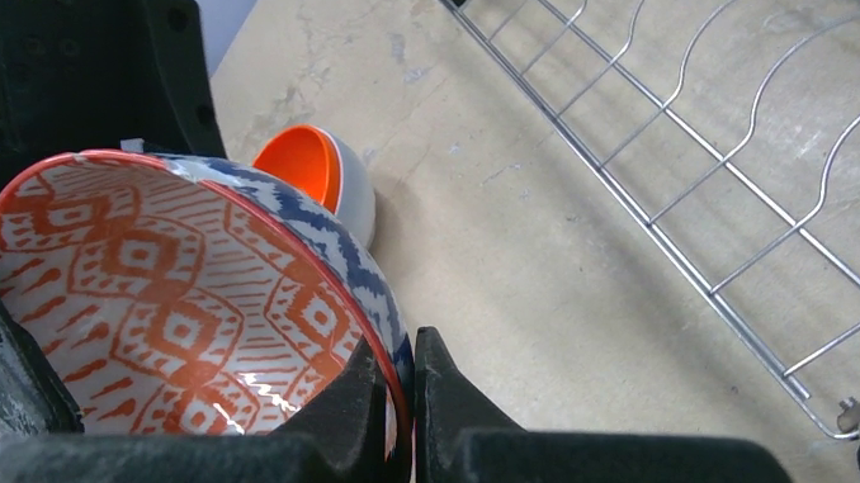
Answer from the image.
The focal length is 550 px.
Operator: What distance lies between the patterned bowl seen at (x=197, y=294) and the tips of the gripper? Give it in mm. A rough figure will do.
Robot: 59
